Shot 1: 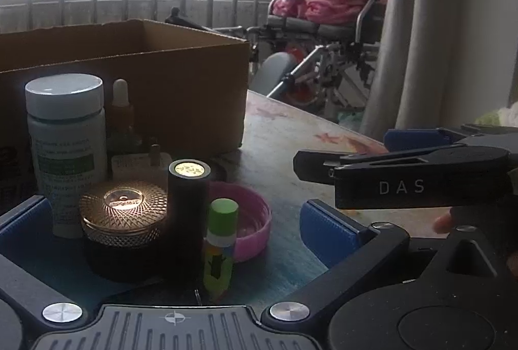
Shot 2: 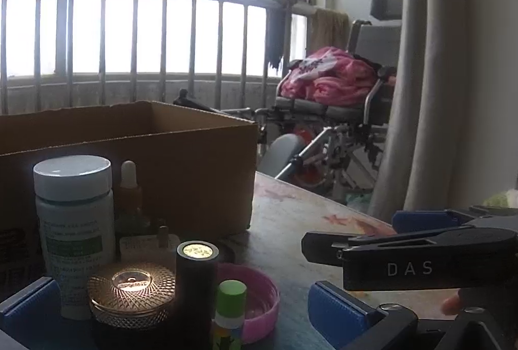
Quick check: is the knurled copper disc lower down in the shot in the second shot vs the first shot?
Yes

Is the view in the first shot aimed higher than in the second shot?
No

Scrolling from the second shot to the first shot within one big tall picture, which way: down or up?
Down

